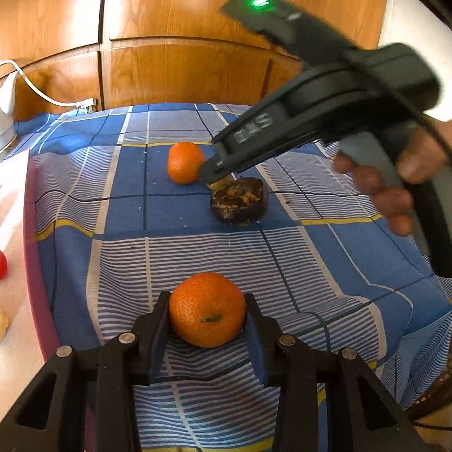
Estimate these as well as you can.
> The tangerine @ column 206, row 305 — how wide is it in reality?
3.8 cm
